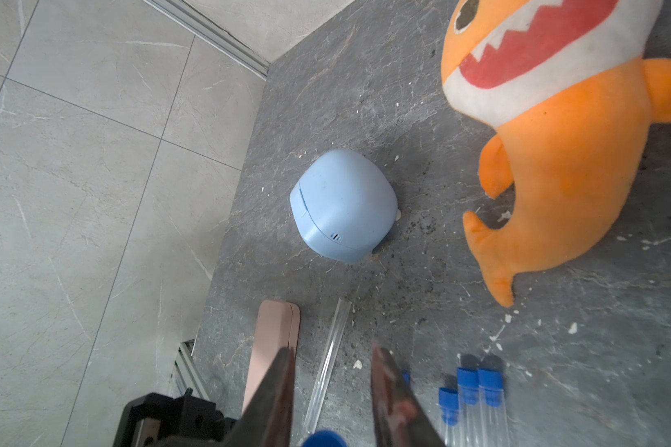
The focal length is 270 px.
Fingertips: closer than 320 millimeters to the orange shark plush toy near x=547, y=71?
Yes
